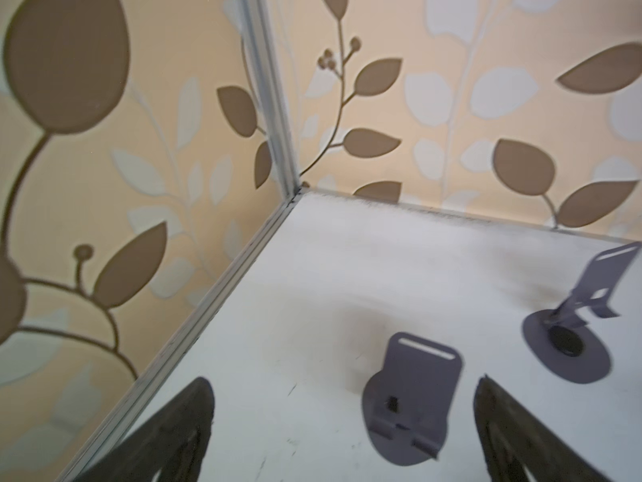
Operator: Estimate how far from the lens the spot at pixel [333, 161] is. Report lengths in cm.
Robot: 54.5
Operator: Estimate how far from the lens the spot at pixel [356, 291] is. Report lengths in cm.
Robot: 38.1
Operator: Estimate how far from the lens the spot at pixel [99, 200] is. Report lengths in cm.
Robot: 30.2
